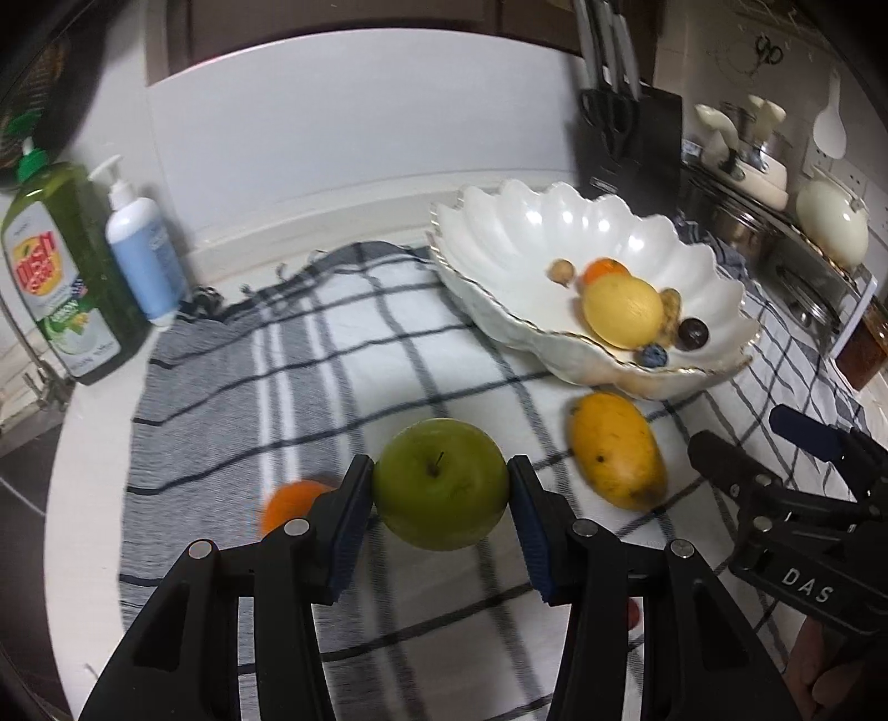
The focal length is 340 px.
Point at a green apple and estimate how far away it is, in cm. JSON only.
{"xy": [439, 476], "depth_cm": 10.1}
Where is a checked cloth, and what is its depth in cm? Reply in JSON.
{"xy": [263, 394], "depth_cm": 21.4}
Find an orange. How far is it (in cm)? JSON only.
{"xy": [291, 502], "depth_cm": 13.3}
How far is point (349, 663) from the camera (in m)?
0.11
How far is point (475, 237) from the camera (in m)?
0.29
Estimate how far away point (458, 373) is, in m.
0.23
